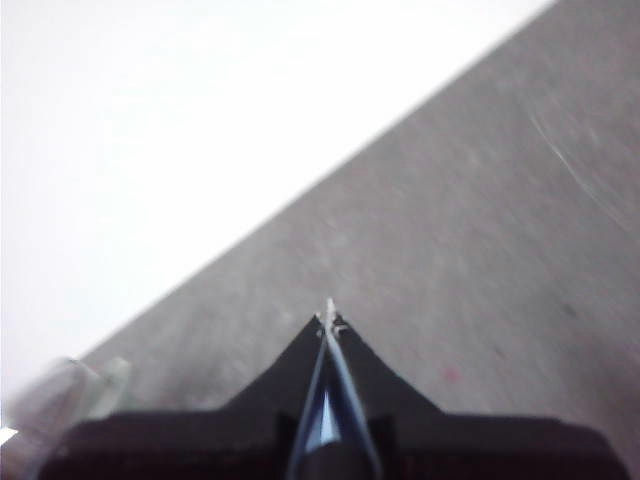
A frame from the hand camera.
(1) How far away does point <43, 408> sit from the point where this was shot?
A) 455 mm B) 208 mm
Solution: A
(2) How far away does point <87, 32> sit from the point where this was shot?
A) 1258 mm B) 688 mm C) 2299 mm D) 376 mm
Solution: B
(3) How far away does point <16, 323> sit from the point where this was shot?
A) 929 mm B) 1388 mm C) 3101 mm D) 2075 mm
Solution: A
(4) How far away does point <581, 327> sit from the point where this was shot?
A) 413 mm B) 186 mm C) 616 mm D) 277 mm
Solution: D
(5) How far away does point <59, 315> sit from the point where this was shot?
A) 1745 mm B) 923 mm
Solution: B
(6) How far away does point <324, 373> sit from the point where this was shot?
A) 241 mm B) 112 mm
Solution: B
